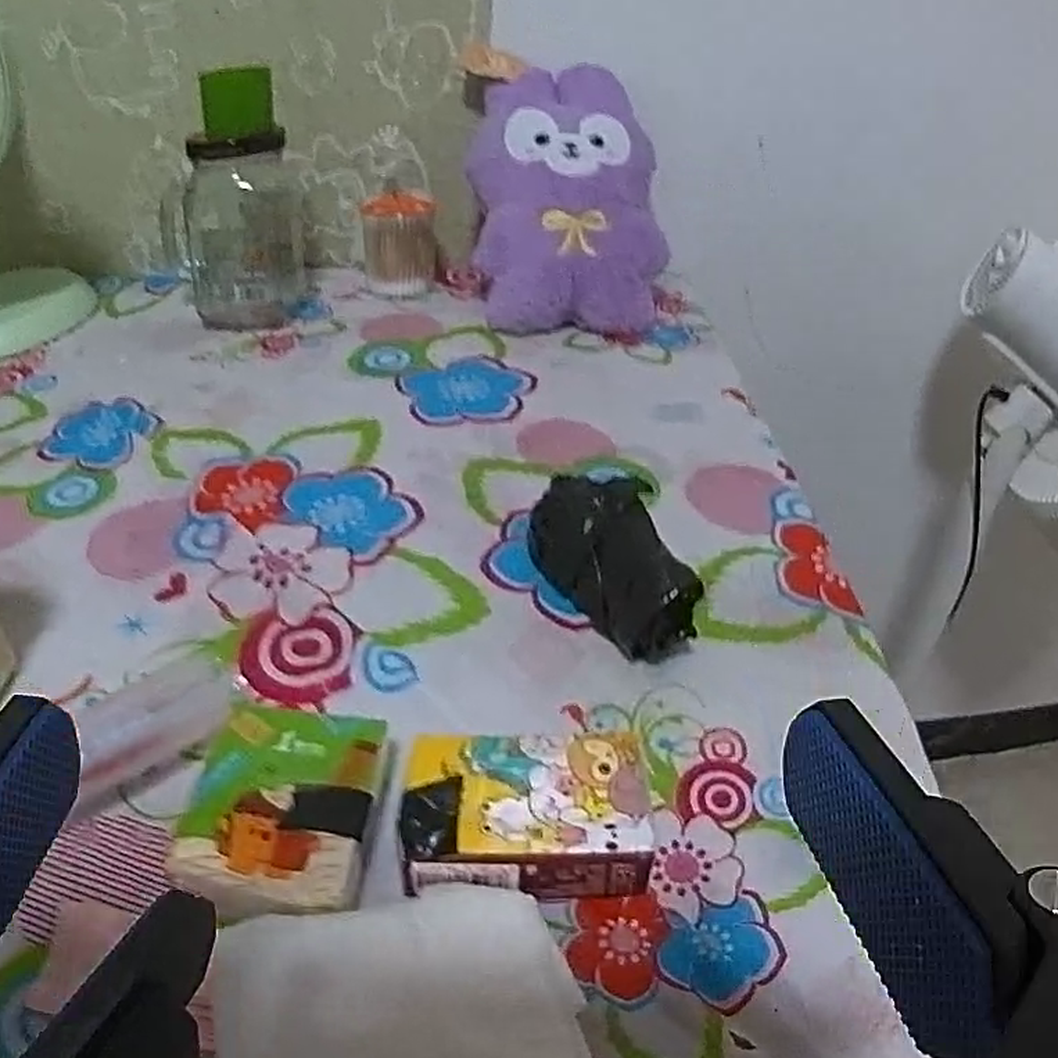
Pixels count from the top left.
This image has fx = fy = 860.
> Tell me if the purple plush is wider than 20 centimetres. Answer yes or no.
no
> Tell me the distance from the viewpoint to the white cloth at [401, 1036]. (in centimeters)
17.1
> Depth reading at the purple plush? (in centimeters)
57.3
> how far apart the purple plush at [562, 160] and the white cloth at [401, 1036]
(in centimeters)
54.3
